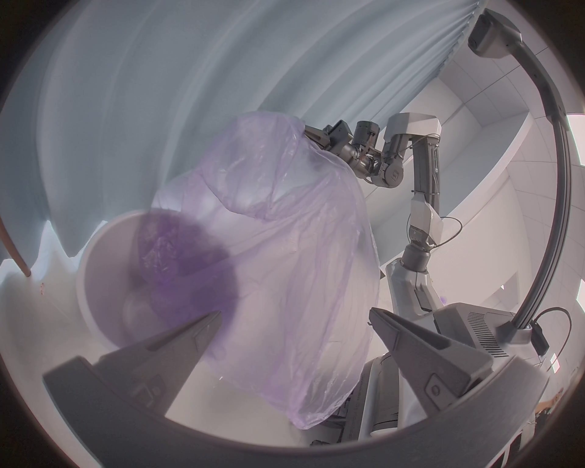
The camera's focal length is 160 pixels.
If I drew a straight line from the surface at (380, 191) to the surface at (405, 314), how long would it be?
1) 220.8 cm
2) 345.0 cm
1

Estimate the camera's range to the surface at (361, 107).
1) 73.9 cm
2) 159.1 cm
1

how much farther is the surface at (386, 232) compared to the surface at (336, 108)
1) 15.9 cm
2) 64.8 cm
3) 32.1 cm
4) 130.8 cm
4

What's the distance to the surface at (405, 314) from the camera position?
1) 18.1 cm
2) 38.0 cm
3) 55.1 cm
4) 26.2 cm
4

